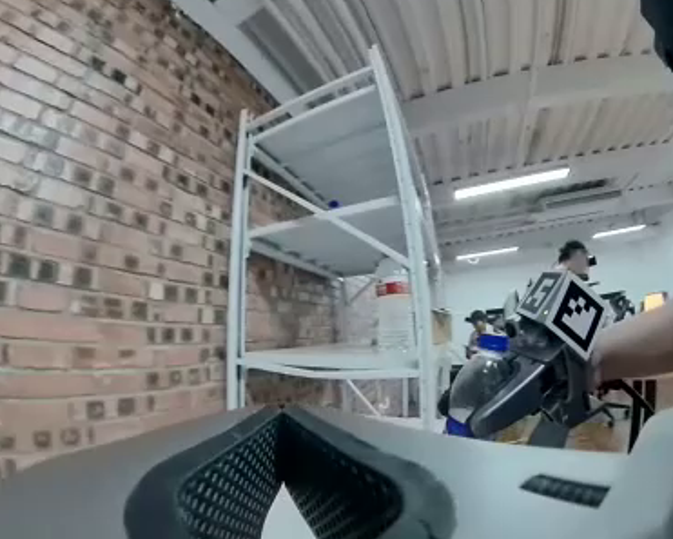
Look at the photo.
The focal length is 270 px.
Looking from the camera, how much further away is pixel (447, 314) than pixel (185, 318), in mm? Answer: Roughly 488 millimetres.
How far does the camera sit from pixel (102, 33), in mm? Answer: Roughly 466 millimetres.
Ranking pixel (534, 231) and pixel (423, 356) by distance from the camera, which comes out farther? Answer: Pixel (534, 231).
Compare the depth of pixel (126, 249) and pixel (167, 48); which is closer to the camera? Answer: Pixel (126, 249).
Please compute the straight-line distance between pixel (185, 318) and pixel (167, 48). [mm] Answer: Roughly 974 millimetres.
